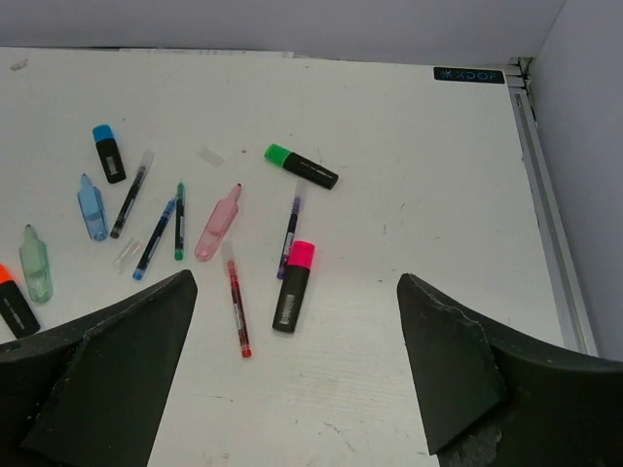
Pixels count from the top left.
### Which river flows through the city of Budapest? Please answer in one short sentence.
The Danube flows through Budapest.

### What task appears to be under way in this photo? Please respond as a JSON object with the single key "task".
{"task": "picking up or sorting pens and highlighters"}

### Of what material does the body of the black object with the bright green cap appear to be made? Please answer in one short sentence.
It appears to be made of plastic.

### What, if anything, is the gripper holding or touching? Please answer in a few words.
Nothing; the gripper is empty.

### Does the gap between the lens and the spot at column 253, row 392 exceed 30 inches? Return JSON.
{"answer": false}

